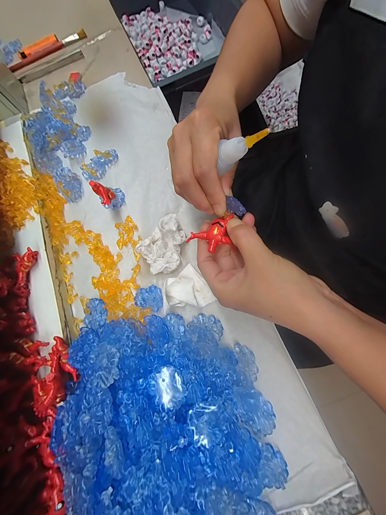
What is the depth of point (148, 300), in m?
0.228
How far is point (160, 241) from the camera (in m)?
0.229
